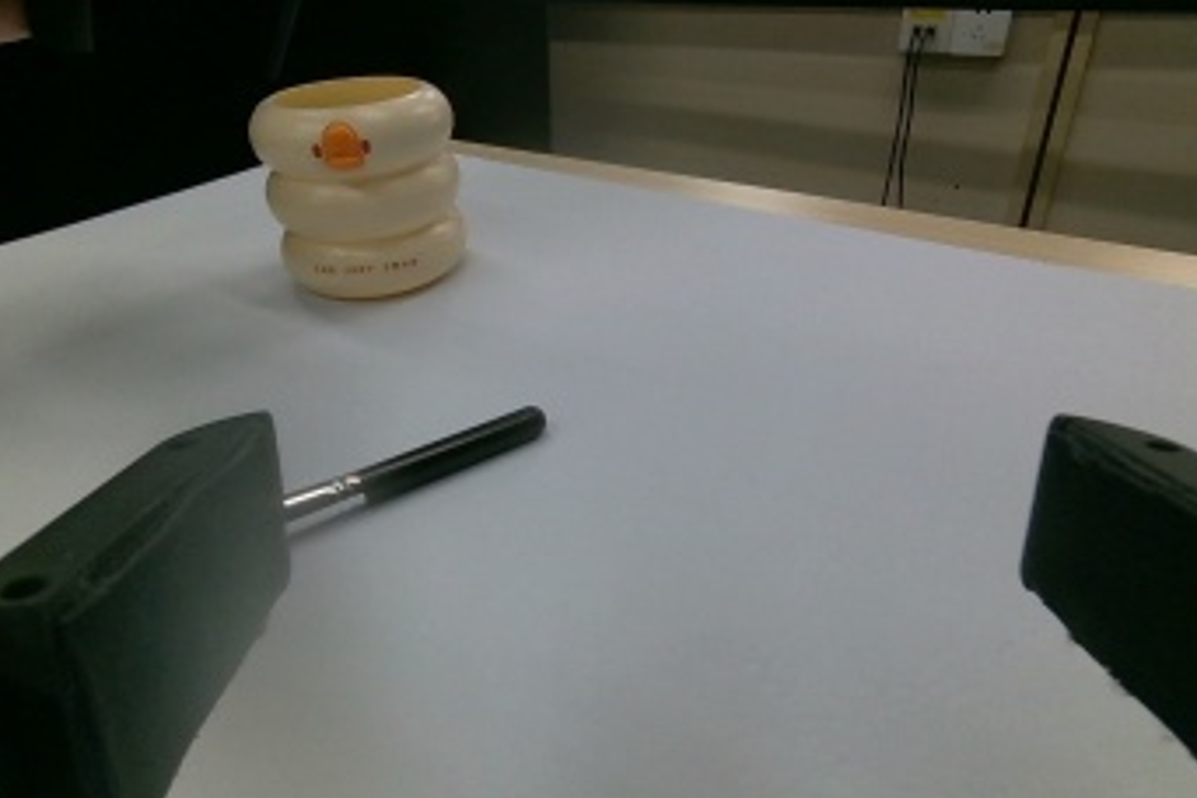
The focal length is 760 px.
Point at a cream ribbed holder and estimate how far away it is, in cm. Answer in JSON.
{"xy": [351, 134], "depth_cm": 35.4}
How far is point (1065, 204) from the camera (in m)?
1.344
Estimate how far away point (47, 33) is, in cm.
33.1
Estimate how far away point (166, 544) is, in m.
0.066
